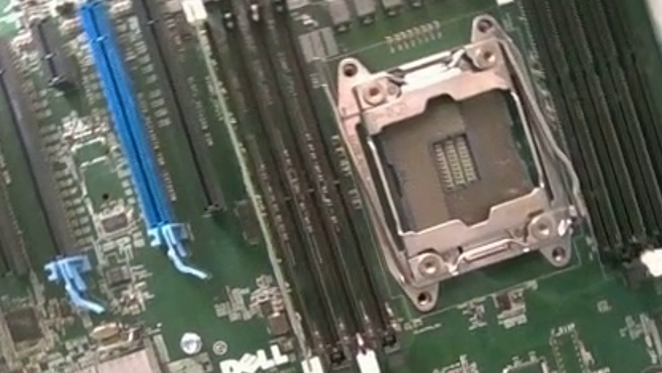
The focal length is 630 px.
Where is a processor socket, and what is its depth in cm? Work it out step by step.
Location: (463, 169)
Edges: (426, 57), (494, 261)
Size in pixels = √((494 - 426)² + (261 - 57)²) = 215 px
Actual size ≈ 8.4 cm
Depth = focal length × actual size / size in pixels = 630 × 8.4 / 215 = 24.6 cm
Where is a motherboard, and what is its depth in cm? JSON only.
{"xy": [258, 172], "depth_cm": 24.5}
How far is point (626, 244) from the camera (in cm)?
24.3
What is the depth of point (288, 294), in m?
0.22
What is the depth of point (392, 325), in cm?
24.4
